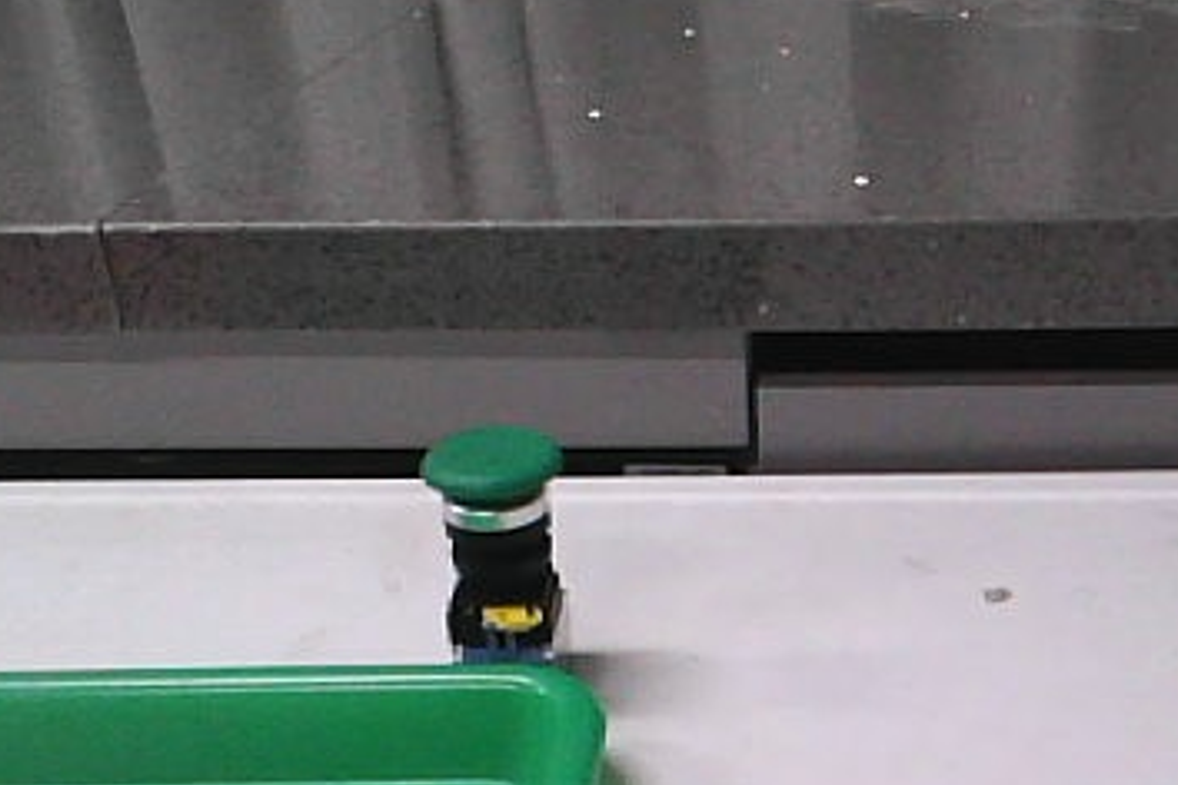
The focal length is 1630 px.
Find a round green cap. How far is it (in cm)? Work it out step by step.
Location: (497, 464)
Edge pixels: (424, 467), (560, 467)
Span in pixels = 560 - 424 = 136 px
Physical span: about 3.6 cm
Distance from the camera = focal length * physical span / span in pixels = 1630 * 3.6 / 136 = 43.1 cm
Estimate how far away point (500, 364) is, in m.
0.60
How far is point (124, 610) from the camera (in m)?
0.53
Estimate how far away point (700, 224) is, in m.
0.56
